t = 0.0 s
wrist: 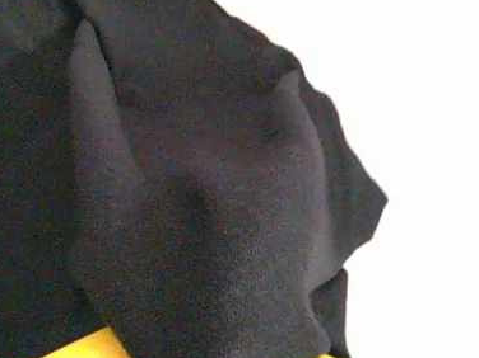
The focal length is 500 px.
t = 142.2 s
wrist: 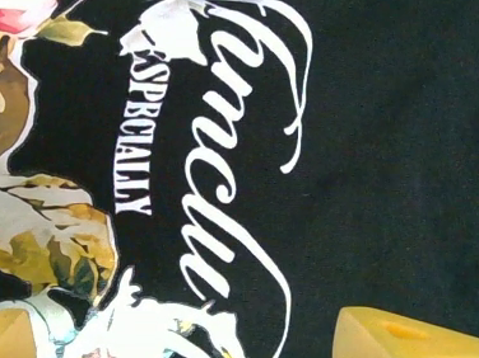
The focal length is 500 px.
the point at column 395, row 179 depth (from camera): 21.2 centimeters.
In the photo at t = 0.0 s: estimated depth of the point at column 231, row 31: 32.4 centimeters.
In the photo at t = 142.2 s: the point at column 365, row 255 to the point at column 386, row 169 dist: 3.6 centimeters.
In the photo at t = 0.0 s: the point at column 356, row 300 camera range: 29.6 centimeters.
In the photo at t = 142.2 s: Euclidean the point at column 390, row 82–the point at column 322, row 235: 7.0 centimeters.
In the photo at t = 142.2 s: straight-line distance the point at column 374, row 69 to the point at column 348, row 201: 5.5 centimeters.
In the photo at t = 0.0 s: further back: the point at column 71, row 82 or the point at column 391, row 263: The point at column 391, row 263.
